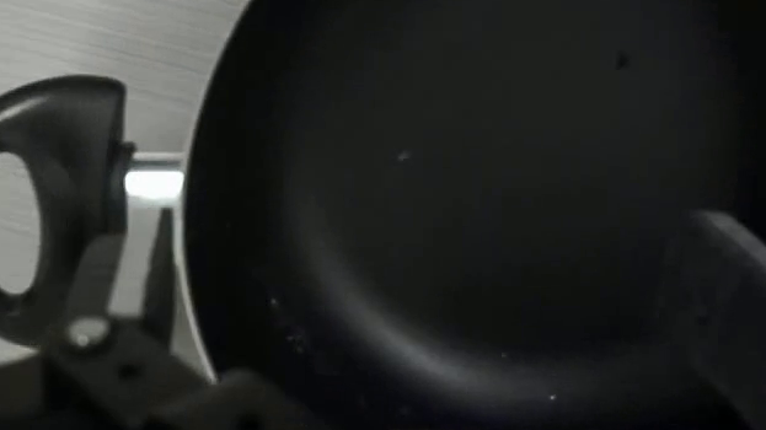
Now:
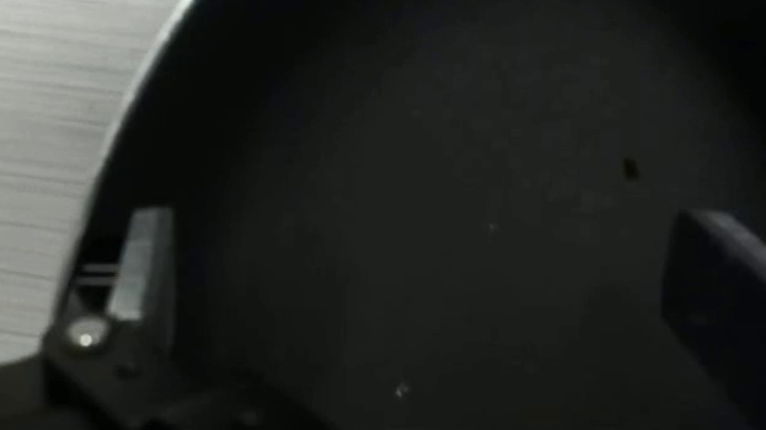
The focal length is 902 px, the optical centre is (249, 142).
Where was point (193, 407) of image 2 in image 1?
on the gripper
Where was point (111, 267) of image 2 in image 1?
on the gripper
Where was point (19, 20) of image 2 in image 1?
out of view
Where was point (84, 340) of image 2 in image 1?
on the gripper
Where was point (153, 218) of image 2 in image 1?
on the gripper
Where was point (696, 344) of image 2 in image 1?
on the gripper
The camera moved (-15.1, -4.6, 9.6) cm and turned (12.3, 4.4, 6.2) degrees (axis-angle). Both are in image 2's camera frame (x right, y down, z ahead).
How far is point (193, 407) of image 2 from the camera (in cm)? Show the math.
Match in image 1: it moves with the camera, so can't triangulate
Depth by eye ~ 9.5 cm
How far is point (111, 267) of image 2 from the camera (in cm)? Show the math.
Match in image 1: it moves with the camera, so can't triangulate
Depth by eye ~ 14.5 cm
